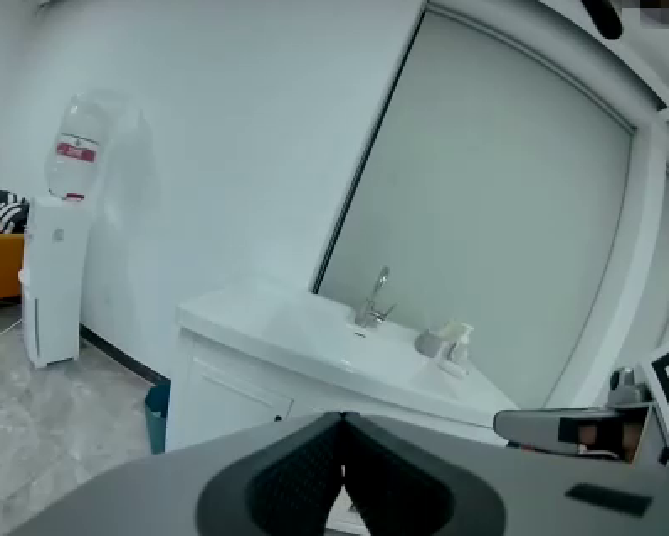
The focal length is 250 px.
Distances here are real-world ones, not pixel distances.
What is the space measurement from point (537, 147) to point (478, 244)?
667 mm

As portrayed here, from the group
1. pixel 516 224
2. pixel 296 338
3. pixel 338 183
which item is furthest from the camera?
pixel 516 224

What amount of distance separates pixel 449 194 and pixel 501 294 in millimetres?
573

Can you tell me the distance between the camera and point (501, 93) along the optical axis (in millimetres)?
1092

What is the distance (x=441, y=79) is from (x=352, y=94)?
538mm

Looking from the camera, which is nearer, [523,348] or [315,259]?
[315,259]

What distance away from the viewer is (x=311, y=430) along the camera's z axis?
84 millimetres

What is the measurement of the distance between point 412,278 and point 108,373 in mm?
1716

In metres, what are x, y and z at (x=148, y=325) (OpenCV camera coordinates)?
(-0.976, 0.282, 1.139)

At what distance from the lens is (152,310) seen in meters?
1.130

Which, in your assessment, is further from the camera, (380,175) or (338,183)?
(380,175)

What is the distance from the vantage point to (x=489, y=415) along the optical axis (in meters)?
0.552

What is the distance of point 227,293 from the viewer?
2.560ft

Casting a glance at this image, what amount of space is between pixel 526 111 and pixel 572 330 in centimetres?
126.8

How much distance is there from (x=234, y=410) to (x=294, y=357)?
0.270 m

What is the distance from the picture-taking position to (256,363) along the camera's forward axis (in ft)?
1.923

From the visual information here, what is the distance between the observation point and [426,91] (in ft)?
3.688

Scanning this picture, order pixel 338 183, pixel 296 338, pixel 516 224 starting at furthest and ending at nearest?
1. pixel 516 224
2. pixel 338 183
3. pixel 296 338

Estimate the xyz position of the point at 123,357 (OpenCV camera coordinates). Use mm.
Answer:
(-1234, 492, 1175)

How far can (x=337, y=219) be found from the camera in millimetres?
1118

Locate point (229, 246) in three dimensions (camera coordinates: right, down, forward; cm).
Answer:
(-45.9, -10.1, 107.2)

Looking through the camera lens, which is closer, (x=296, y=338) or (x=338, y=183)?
(x=296, y=338)

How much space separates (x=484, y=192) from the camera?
1129 millimetres
